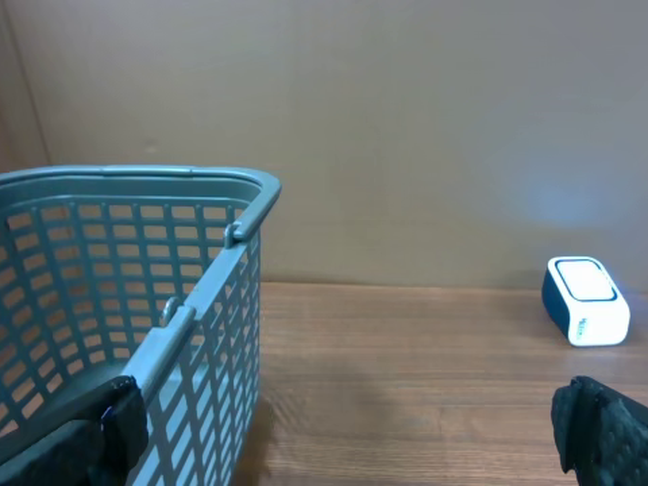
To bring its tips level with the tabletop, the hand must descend 33.8 centimeters.
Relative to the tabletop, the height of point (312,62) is 36.9 centimeters.
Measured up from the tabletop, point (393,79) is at 34.6 centimeters.
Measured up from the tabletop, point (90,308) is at 11.4 centimeters.
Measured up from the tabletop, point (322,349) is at 0.0 centimeters.
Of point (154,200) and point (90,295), point (154,200) is higher.
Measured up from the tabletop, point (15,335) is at 13.1 centimeters.
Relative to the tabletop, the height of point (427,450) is 0.0 centimeters.
